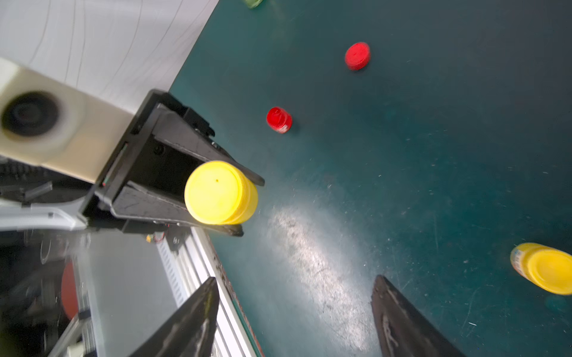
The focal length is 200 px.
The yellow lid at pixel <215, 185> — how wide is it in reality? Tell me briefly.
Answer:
Approximately 3.3 cm.
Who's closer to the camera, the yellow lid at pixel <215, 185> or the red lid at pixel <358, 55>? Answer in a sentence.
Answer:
The yellow lid is nearer the lens.
